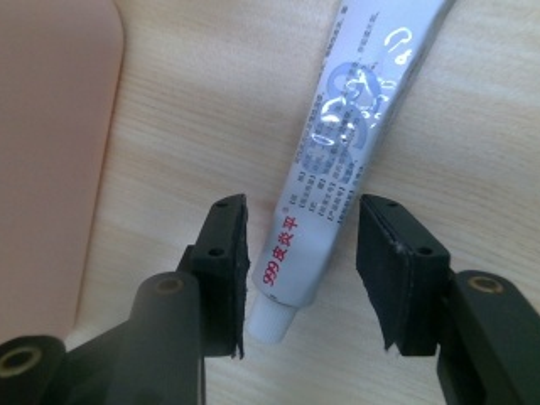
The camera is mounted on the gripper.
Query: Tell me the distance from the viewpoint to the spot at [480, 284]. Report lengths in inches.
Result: 2.7 inches
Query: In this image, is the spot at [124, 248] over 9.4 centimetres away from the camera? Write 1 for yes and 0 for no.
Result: 1
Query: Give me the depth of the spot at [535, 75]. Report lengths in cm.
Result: 10.8 centimetres
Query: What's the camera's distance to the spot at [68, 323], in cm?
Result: 15.2 centimetres
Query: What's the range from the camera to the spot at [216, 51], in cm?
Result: 12.4 centimetres
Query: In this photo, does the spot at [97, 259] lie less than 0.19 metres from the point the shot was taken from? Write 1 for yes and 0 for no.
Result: 1
